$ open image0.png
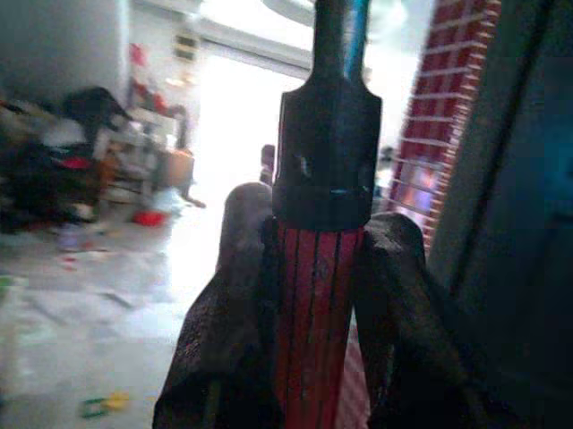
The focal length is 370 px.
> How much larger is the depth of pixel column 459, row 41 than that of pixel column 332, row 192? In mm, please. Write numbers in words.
Six hundred eighty-three millimetres
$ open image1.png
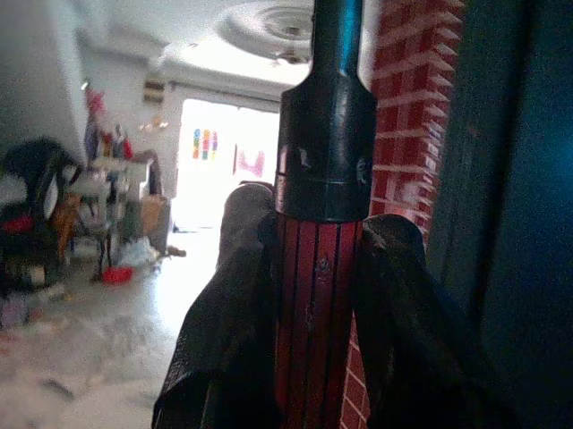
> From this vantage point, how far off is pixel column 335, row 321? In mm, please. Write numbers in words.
Eighty-eight millimetres
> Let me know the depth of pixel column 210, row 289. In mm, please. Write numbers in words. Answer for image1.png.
Seventy-seven millimetres
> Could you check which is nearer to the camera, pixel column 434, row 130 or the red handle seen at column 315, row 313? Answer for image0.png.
The red handle seen at column 315, row 313
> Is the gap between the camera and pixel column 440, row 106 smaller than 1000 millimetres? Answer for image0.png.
Yes
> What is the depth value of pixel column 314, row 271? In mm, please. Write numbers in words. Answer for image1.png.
Eighty-four millimetres
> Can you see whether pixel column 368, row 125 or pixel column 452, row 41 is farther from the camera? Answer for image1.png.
Pixel column 452, row 41
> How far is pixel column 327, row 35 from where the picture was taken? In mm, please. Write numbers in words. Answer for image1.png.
Seventy-six millimetres
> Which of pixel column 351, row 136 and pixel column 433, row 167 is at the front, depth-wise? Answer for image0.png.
Pixel column 351, row 136
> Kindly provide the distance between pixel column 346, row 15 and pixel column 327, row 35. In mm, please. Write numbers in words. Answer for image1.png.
Five millimetres
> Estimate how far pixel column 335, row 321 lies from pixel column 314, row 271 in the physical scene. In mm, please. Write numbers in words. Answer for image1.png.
Fifteen millimetres
